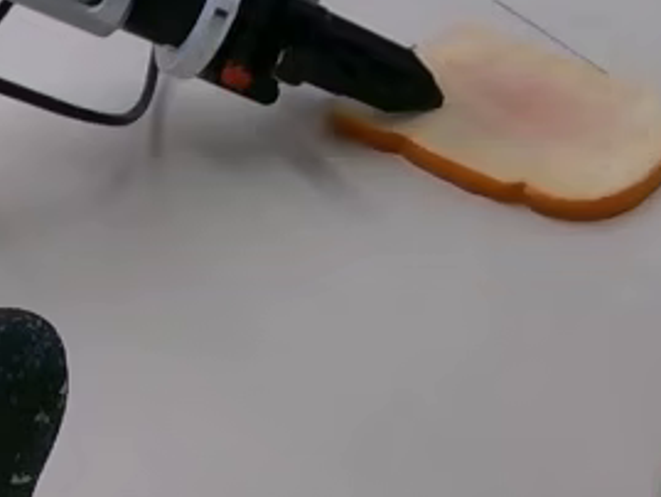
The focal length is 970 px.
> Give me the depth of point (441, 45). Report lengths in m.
0.499 meters
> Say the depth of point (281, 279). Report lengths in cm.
36.5 centimeters
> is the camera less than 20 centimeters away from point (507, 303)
no
